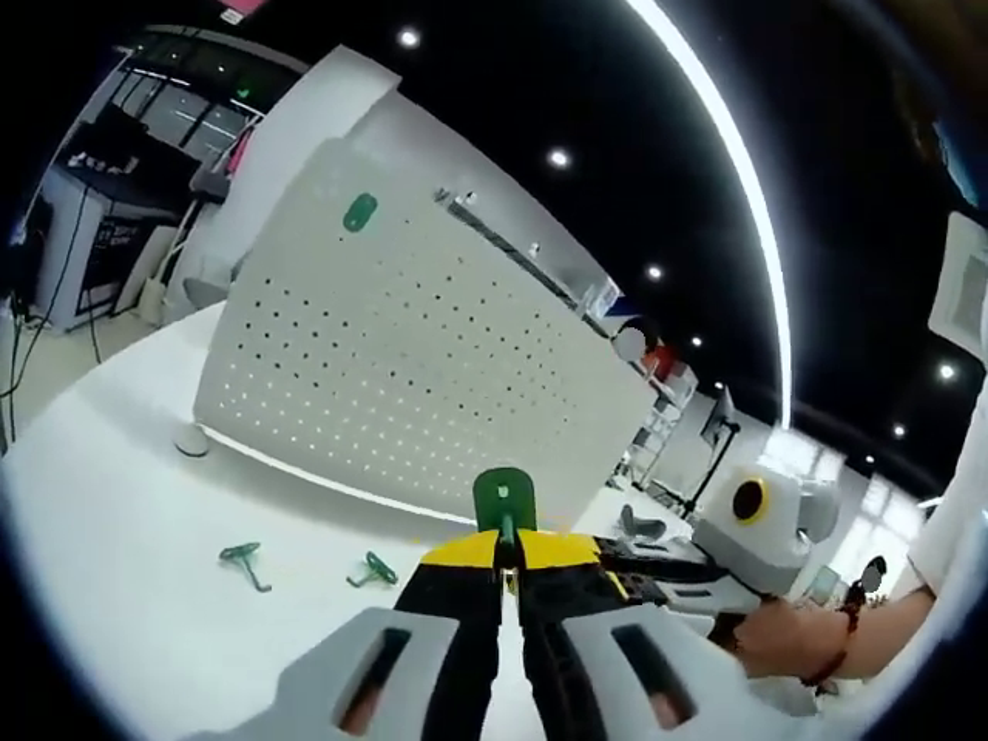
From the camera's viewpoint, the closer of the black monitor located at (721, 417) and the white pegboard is the white pegboard.
